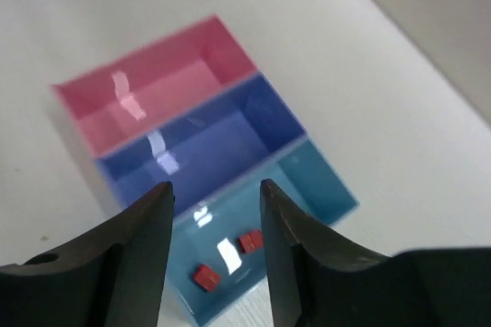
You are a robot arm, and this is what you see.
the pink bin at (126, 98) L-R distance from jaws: Left: 10.0 centimeters.
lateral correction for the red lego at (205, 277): Left.
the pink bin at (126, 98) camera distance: 37.8 centimeters.
